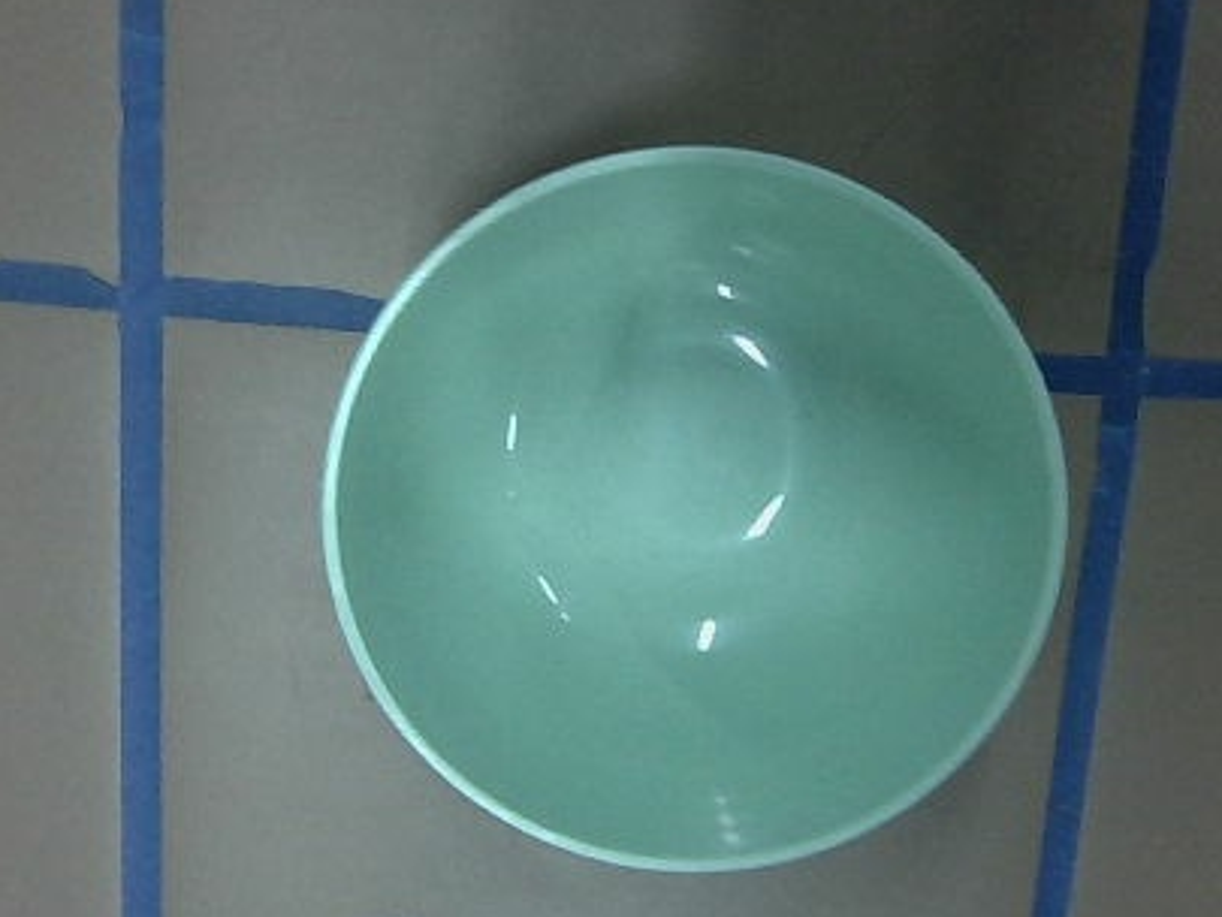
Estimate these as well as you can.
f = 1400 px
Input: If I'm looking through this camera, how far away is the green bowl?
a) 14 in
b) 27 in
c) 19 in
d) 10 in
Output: a) 14 in
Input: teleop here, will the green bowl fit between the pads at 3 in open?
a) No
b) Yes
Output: a) No
